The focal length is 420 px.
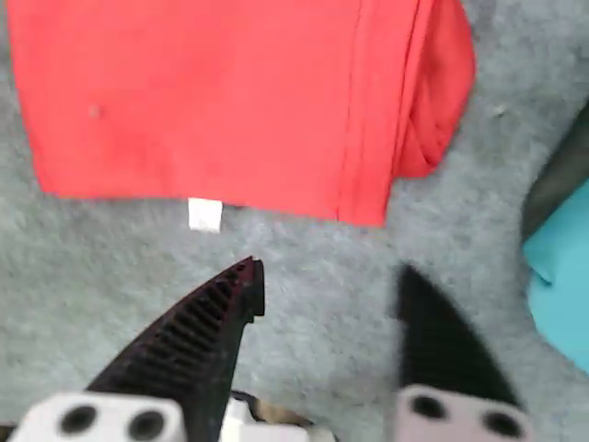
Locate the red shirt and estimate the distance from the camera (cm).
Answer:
[202,92], 17.8 cm

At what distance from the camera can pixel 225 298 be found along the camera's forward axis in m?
0.11

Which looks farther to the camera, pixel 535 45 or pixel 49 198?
pixel 49 198

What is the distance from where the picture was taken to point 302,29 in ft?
0.54

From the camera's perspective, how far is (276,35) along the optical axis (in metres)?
0.17

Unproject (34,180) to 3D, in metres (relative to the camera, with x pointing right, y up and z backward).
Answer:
(-0.122, 0.016, -0.200)

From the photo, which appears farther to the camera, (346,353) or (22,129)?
(346,353)

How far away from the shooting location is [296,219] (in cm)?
20.2

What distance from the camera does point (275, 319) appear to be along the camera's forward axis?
0.23 metres

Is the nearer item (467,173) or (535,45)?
(535,45)

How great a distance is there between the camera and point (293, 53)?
169mm

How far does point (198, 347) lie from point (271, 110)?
112mm

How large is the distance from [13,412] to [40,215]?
0.468 feet

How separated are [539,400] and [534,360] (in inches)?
1.29

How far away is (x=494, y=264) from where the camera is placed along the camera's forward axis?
207 mm

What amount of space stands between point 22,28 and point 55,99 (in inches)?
1.15

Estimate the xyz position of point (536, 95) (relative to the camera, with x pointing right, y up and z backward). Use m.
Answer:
(0.101, 0.049, -0.172)

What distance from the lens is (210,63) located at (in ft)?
0.56
